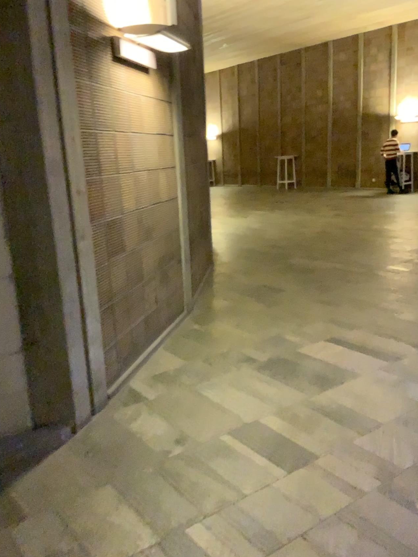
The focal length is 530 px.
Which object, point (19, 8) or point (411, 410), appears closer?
point (19, 8)

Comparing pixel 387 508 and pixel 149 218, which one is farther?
pixel 149 218

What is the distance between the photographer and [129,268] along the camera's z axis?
137 inches

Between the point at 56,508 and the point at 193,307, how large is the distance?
2.85 meters

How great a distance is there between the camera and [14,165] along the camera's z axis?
245 centimetres

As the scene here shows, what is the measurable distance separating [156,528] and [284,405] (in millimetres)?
1159

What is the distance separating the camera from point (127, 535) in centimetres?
201

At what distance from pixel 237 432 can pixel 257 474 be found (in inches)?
15.0

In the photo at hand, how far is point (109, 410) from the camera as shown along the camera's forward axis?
3012 mm

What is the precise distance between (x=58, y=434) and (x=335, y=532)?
1458 mm

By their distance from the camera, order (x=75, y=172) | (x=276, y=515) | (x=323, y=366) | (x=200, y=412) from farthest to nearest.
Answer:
1. (x=323, y=366)
2. (x=200, y=412)
3. (x=75, y=172)
4. (x=276, y=515)

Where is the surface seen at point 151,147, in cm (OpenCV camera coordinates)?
(-43, -97, 390)

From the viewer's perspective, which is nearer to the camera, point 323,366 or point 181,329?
point 323,366

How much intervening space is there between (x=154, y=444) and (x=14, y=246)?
1.20 metres

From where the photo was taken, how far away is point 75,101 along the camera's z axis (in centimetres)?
275

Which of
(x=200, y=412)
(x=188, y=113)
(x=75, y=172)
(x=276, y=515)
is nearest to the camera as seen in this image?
(x=276, y=515)

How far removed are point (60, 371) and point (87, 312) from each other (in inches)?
15.3

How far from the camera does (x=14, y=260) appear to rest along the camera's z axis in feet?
8.45

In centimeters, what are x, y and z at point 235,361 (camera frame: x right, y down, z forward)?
(18, 58, 367)

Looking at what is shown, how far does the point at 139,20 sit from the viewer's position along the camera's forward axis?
11.8 feet

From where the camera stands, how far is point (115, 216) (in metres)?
3.23

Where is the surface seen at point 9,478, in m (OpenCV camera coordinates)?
(-0.91, 0.92, 2.41)

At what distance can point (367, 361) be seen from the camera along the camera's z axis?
3.53 meters
